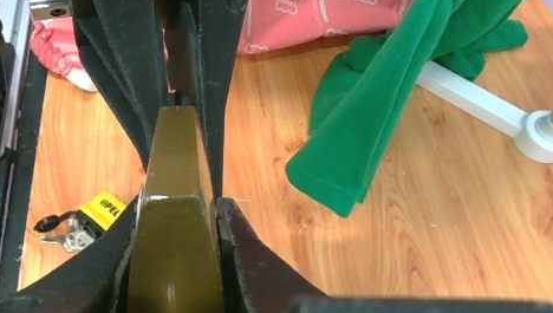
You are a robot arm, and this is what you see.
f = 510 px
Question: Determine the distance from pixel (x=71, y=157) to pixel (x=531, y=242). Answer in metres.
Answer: 0.479 metres

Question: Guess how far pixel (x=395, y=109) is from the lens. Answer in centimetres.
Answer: 33.3 centimetres

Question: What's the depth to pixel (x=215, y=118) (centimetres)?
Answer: 16.5 centimetres

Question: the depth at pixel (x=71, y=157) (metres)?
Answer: 0.509 metres

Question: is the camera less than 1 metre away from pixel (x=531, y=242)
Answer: yes

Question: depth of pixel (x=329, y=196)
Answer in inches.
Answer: 14.9 inches

